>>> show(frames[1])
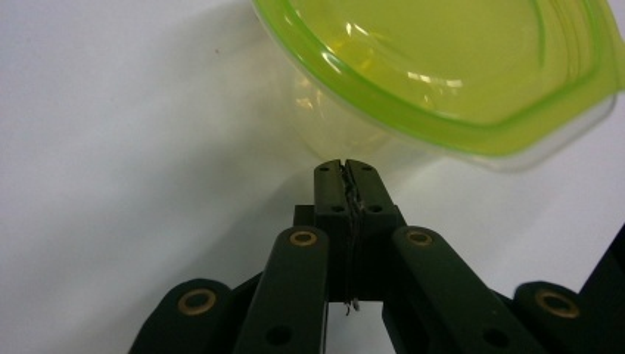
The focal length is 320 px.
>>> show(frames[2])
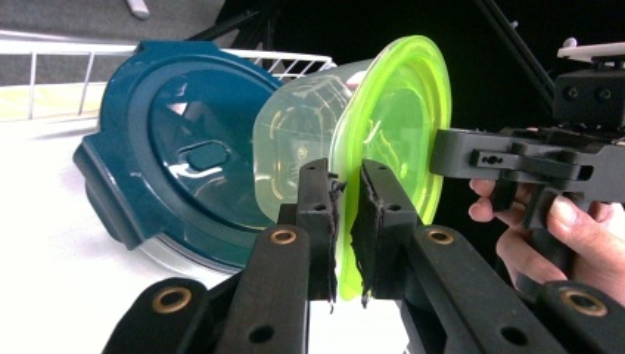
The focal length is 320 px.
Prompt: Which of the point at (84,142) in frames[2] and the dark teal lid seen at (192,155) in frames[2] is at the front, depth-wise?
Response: the point at (84,142) in frames[2]

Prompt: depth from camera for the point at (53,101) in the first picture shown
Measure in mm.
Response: 119 millimetres

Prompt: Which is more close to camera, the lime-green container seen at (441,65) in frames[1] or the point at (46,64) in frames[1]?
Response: the point at (46,64) in frames[1]

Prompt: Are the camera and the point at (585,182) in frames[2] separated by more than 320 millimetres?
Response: no

